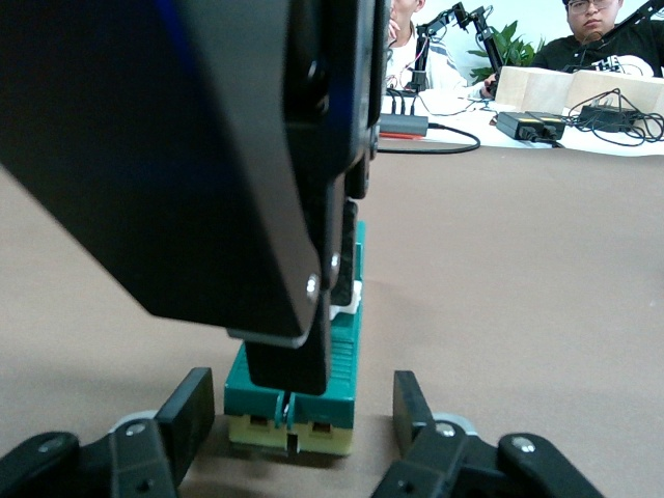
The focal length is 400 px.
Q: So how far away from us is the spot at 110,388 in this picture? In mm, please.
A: 164 mm
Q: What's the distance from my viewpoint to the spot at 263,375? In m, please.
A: 0.119 m
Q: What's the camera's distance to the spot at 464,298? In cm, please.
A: 23.3 cm
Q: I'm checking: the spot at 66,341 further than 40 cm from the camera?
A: No
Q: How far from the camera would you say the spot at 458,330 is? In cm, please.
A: 20.7 cm
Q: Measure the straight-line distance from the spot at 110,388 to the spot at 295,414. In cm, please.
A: 8.6 cm
